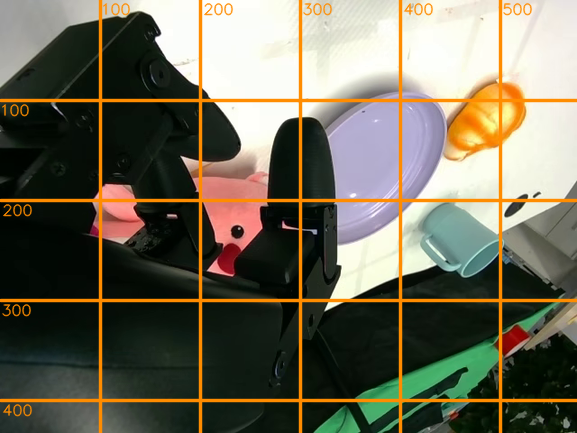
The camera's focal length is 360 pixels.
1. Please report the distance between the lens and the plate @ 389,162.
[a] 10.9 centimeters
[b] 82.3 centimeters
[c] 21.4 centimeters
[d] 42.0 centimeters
d
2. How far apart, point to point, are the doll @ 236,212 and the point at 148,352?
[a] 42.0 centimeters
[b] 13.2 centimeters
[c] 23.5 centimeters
c
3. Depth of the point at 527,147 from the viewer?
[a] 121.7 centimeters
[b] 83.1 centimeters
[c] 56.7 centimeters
c
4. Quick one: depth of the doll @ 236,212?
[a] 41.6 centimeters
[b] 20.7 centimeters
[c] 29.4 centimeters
c
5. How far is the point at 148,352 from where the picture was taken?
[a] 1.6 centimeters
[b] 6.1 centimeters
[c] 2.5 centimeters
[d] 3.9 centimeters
b
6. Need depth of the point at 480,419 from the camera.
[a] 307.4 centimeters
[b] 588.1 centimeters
a
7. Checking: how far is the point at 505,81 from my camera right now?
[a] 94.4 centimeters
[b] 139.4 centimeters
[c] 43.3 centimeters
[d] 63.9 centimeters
c
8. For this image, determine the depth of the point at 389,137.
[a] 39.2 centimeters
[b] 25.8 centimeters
a
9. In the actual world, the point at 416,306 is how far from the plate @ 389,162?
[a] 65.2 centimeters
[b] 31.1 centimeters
a
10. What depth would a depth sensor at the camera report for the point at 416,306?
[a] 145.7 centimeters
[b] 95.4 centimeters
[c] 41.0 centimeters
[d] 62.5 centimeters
b
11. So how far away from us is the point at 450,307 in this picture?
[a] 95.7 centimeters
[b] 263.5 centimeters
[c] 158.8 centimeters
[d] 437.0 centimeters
a
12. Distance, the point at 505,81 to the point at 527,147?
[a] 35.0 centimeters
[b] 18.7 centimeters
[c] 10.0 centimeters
b
